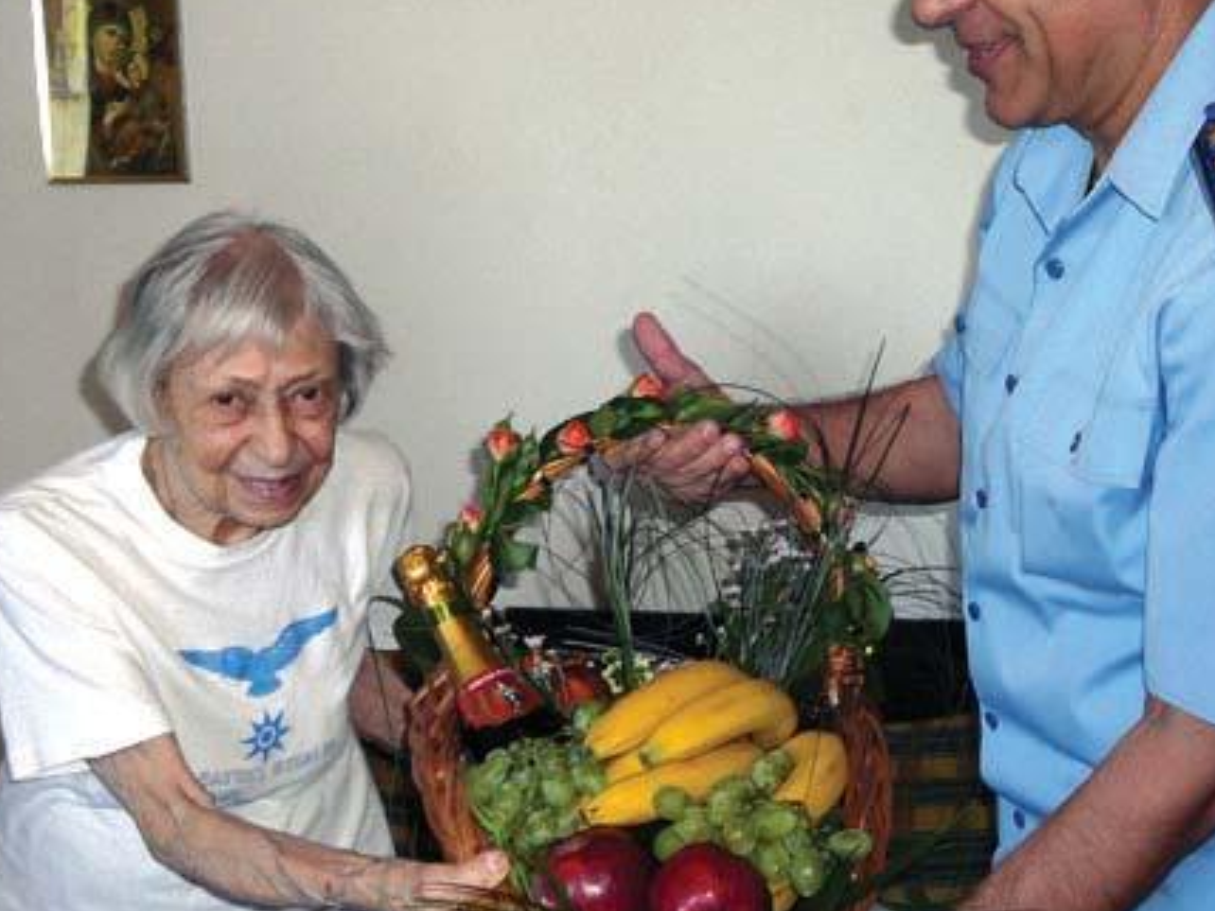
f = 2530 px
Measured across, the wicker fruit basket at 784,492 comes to 0.37 meters.
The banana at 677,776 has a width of 0.04 meters.
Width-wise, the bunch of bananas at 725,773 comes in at 0.16 meters.
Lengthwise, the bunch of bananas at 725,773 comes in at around 0.23 meters.
